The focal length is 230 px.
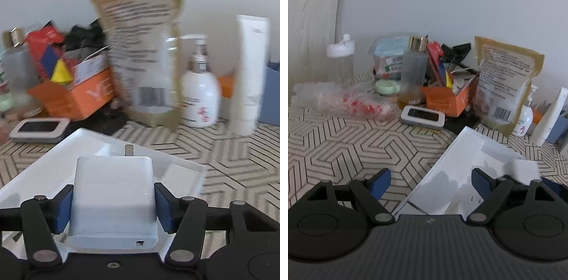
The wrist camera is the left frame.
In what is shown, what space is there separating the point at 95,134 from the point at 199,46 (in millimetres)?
198

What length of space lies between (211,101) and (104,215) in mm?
275

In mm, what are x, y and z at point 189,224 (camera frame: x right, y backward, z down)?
(18, -77, 30)

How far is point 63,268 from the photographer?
0.051 metres

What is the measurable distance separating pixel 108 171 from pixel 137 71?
22.6cm

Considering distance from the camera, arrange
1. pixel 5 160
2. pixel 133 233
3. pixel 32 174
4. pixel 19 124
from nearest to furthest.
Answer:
pixel 133 233 < pixel 32 174 < pixel 5 160 < pixel 19 124

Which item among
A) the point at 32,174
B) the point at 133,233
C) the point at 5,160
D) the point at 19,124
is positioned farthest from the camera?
the point at 19,124

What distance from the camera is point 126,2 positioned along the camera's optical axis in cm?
30.6

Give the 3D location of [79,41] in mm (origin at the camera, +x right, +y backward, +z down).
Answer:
(-120, -434, -203)

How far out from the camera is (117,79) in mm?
363

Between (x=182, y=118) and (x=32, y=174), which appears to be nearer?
(x=32, y=174)

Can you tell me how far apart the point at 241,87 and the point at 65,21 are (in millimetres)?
441

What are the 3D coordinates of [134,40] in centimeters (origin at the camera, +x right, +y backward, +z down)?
(-0.6, -32.4, -14.8)

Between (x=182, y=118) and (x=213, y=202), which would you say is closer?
(x=213, y=202)

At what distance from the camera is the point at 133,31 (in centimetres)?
32.3

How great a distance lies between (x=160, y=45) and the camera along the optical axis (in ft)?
0.952

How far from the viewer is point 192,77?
0.337 metres

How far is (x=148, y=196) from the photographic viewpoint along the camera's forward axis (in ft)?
0.411

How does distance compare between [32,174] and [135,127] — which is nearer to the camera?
[32,174]

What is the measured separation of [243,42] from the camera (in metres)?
0.265

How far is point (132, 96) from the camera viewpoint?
34.9 centimetres

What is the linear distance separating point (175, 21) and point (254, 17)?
112 millimetres

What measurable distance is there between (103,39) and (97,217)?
44.4 centimetres
